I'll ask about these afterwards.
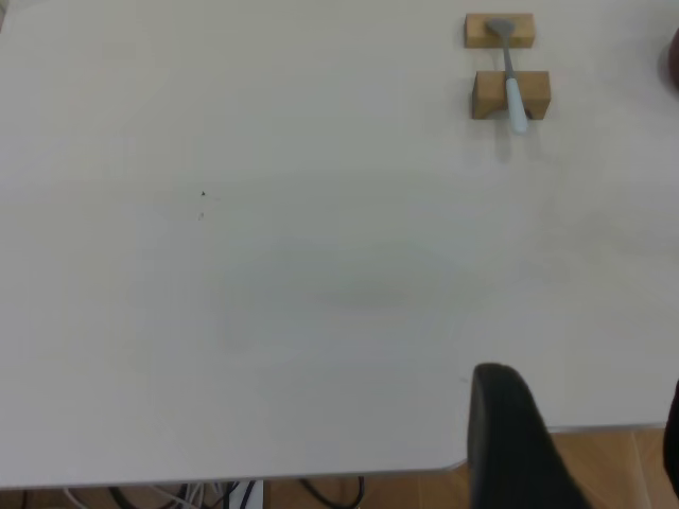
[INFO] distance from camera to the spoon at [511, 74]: 55.4 cm
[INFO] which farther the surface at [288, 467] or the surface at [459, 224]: the surface at [459, 224]
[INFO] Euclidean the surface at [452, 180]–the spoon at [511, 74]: 10.4 cm
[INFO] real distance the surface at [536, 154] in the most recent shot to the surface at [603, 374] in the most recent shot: 19.4 cm
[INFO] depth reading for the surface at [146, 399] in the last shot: 47.7 cm
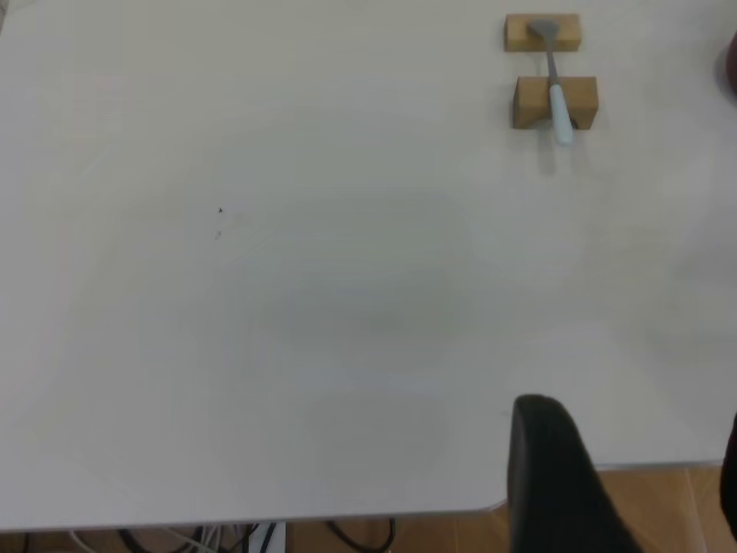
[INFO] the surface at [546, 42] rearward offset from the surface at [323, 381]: 10.9 cm
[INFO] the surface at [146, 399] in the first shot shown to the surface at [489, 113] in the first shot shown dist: 37.0 cm
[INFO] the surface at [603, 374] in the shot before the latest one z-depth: 47.3 cm
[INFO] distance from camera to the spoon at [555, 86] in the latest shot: 54.2 cm
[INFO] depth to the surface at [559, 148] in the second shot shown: 56.4 cm
